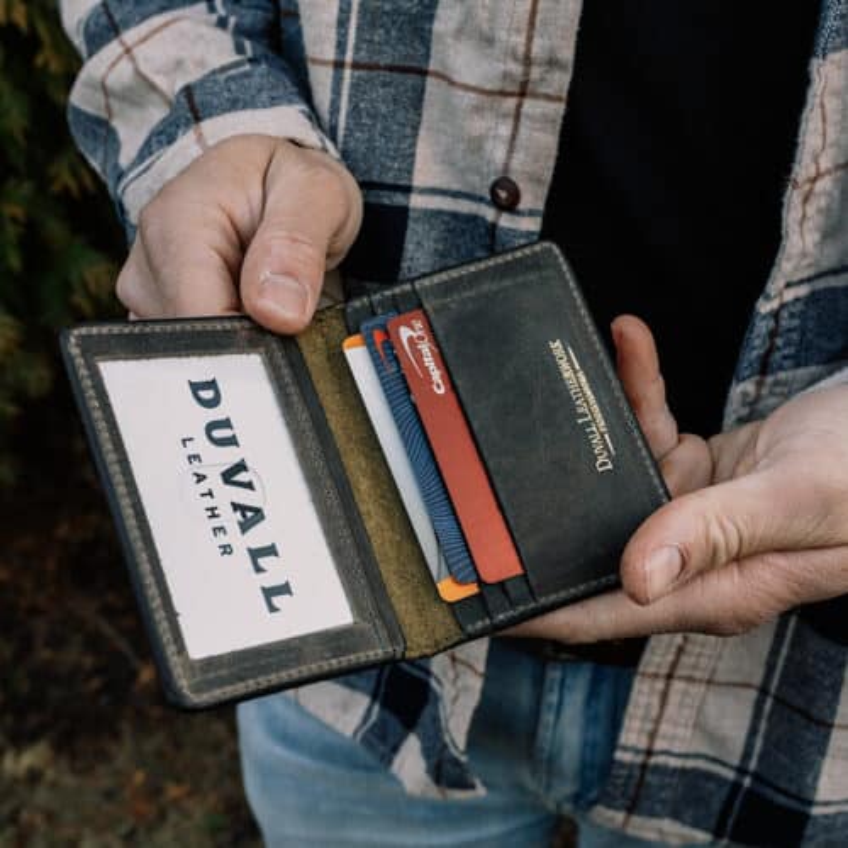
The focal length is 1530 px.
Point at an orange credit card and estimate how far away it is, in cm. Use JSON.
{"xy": [453, 448], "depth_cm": 46.0}
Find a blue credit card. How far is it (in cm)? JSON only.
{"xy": [418, 448], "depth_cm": 46.5}
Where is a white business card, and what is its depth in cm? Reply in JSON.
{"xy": [224, 502], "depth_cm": 43.8}
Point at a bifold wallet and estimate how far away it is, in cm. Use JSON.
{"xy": [323, 492], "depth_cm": 45.8}
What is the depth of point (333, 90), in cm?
50.1
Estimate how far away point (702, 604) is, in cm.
45.4
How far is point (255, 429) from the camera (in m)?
0.46
